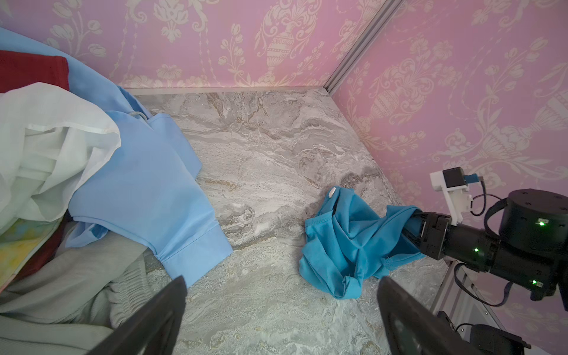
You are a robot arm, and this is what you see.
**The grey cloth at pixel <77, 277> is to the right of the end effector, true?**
No

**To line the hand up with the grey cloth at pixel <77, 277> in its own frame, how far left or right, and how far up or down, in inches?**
Left 8.5 in / down 3.8 in

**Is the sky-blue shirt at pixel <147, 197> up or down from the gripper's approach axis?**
Down

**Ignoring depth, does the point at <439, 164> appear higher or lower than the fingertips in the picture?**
Higher

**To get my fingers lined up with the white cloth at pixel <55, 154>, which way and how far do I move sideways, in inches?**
Left 10.2 in

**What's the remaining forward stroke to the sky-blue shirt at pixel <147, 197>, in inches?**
6.2 in

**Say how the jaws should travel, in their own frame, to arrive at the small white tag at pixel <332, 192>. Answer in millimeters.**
Right 128 mm / down 168 mm / forward 353 mm

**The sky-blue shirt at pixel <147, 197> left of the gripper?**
Yes

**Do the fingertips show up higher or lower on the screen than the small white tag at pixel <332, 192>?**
Lower

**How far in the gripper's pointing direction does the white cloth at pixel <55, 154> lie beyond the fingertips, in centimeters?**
15.6 cm

